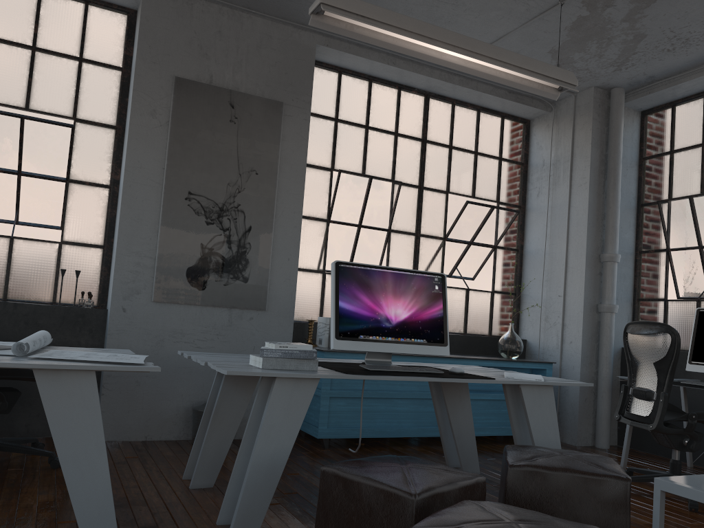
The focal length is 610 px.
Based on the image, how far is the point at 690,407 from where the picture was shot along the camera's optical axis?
4986 mm

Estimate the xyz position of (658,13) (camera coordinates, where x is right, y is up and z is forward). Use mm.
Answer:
(2163, 1885, 4294)

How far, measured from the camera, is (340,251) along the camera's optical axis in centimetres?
545

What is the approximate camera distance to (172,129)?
4412 millimetres

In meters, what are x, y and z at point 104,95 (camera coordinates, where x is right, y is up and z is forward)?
(-1.84, 1.38, 4.53)

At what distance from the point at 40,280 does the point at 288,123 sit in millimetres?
2168

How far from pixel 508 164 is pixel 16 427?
16.1 ft

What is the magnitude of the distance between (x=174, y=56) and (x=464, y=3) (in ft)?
6.99

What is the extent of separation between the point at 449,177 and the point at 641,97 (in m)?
1.85

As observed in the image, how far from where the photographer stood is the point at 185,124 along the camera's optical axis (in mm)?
4451

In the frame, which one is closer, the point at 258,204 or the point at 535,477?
the point at 535,477

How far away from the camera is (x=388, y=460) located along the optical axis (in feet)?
7.63

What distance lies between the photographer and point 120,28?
4.60 m

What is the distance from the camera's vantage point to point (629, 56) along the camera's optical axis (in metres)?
4.96

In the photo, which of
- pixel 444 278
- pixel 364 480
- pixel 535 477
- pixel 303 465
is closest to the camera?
pixel 364 480

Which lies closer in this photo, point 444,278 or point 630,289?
point 444,278

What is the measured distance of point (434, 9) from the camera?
14.7 feet

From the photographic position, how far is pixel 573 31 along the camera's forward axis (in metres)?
4.63

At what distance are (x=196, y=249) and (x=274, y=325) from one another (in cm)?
83

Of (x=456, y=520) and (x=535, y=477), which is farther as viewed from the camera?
(x=535, y=477)

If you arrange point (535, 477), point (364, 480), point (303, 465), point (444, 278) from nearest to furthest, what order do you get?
1. point (364, 480)
2. point (535, 477)
3. point (444, 278)
4. point (303, 465)

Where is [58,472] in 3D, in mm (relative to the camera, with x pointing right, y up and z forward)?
(-1596, -1041, 3309)

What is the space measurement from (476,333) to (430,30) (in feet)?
10.6
